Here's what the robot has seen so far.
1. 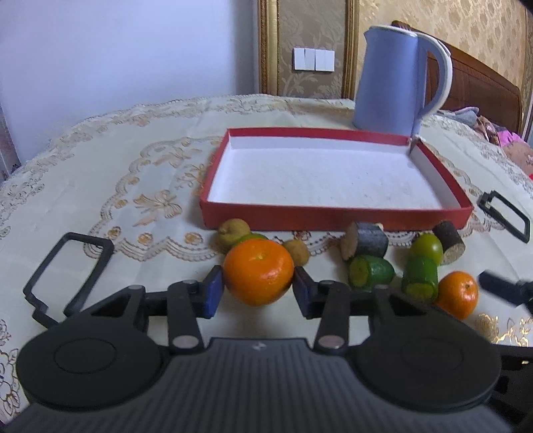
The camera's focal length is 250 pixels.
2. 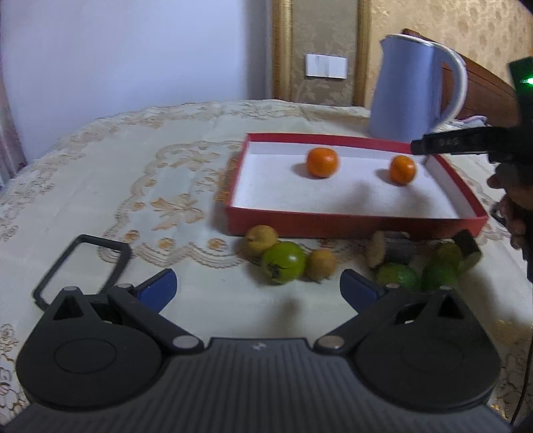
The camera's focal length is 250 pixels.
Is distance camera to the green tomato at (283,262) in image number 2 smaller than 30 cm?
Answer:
Yes
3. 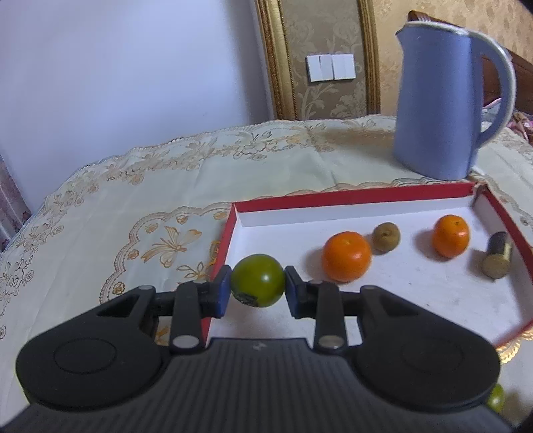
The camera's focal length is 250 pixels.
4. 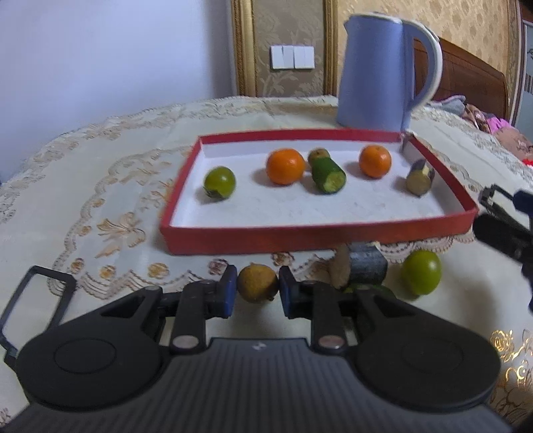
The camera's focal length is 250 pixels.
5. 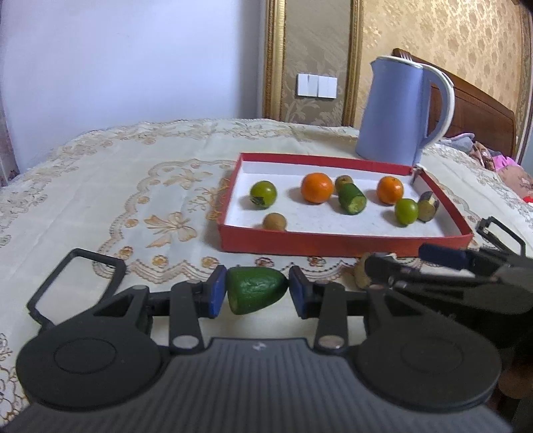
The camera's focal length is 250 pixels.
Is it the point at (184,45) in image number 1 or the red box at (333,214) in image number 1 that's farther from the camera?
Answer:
The point at (184,45) in image number 1
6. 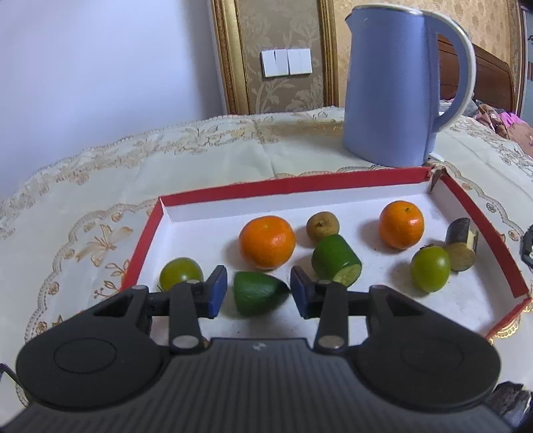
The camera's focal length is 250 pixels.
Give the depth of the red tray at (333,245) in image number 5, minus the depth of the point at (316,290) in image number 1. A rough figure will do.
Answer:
13 cm
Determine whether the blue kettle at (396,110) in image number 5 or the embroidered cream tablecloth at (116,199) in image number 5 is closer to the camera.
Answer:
The embroidered cream tablecloth
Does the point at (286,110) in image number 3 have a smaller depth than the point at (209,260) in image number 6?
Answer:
No
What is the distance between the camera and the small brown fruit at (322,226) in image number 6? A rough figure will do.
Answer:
20 cm
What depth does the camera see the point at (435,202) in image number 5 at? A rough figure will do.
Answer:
29 cm
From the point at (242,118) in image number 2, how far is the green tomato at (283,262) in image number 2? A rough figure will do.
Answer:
43 cm
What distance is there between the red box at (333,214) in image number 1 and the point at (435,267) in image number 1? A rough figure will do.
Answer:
11 cm
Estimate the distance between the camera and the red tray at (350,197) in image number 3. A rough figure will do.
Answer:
26 cm
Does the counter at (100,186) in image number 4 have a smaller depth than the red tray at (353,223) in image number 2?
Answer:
No
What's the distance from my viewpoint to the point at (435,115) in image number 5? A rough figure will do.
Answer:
100 cm
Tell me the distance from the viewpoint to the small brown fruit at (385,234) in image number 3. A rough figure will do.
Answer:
21 cm
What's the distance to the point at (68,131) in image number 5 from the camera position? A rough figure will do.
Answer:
81 cm
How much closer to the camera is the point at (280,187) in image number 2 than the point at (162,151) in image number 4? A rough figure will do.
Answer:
7 cm
